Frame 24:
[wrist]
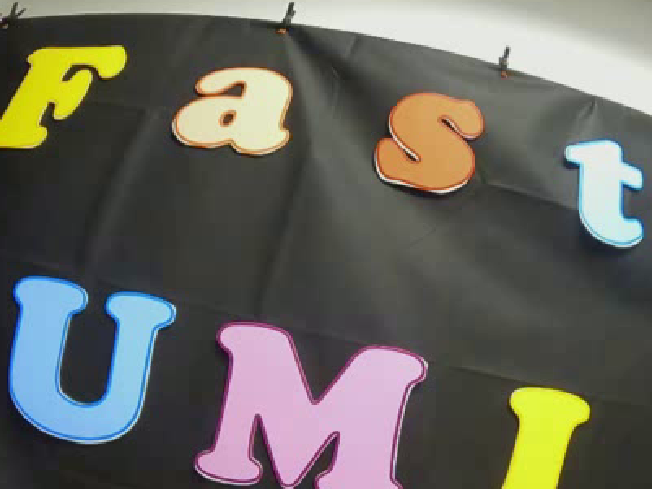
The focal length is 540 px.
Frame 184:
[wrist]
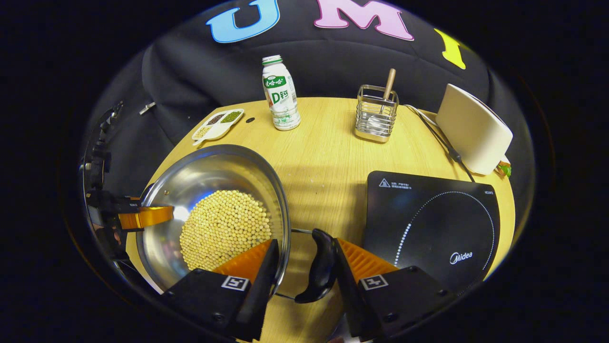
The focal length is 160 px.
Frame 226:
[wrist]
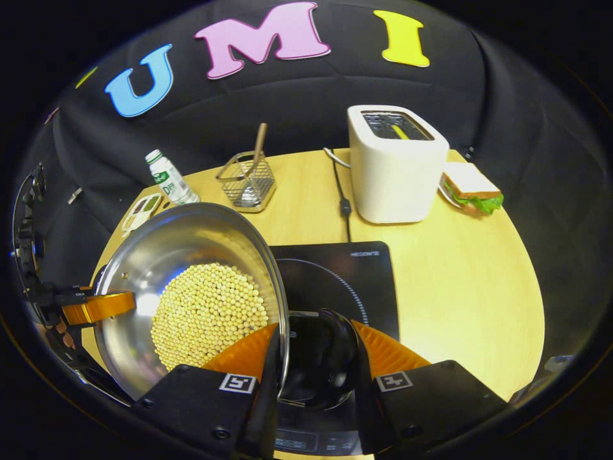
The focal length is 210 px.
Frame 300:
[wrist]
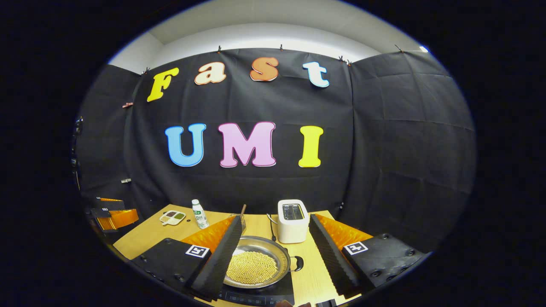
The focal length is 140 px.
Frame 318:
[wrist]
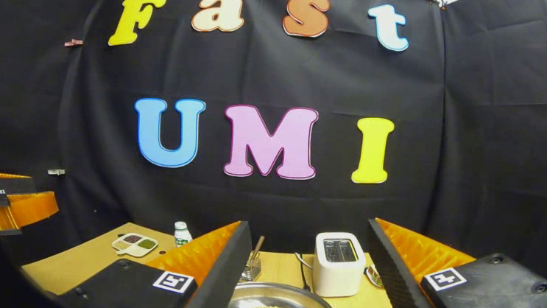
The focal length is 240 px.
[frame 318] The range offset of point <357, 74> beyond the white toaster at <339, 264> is 41.1 cm.
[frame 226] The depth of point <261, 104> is 53.6 cm.
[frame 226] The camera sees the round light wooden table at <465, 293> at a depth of 21.4 cm.
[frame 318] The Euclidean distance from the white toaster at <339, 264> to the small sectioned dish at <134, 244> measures 75.3 cm.
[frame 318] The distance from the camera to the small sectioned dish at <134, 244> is 76.3 cm.
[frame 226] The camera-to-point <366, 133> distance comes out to 23.6 cm.
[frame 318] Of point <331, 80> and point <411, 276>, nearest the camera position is point <411, 276>.
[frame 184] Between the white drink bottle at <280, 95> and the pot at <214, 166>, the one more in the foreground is the pot.
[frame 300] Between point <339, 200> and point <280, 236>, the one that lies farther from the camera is point <339, 200>.
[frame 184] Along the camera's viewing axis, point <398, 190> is 16.4 cm out.
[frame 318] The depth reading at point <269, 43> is 94.5 cm.
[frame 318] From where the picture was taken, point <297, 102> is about 96.4 cm away.
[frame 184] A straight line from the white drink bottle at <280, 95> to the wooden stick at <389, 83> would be 24.5 cm long.
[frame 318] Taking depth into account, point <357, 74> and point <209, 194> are 87.9 cm apart.
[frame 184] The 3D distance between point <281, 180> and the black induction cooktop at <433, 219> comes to 24.3 cm.
